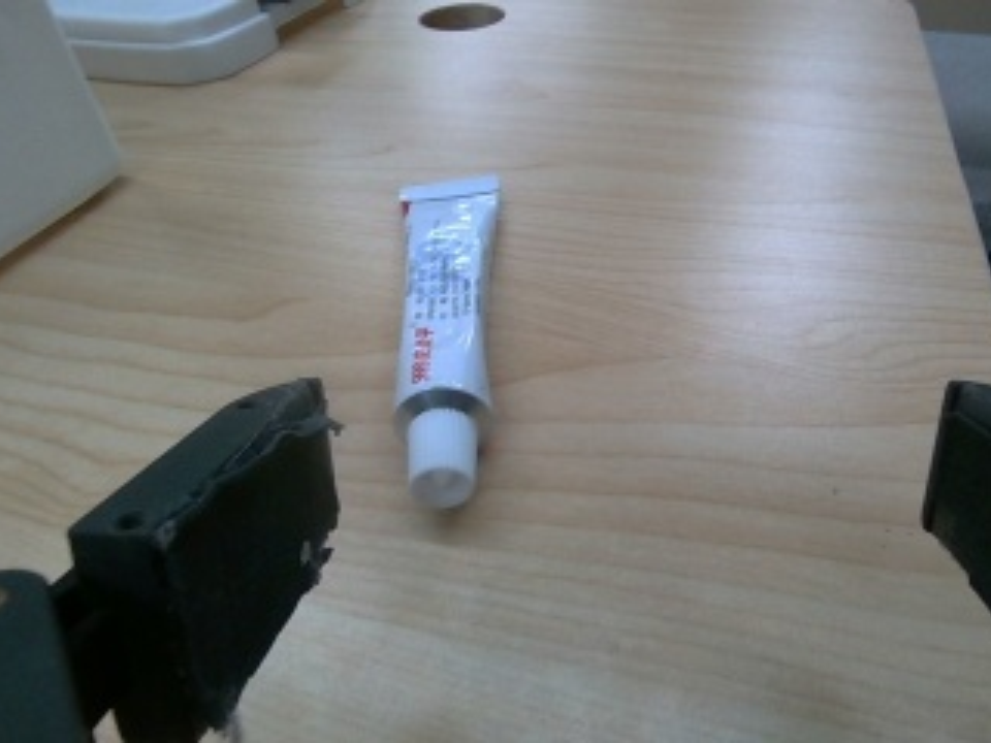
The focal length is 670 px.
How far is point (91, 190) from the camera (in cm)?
24.2
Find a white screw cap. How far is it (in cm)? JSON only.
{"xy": [441, 431], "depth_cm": 14.0}
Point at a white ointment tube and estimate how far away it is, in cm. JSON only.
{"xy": [450, 208], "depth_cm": 21.8}
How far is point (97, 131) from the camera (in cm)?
23.9
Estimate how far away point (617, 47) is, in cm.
35.1
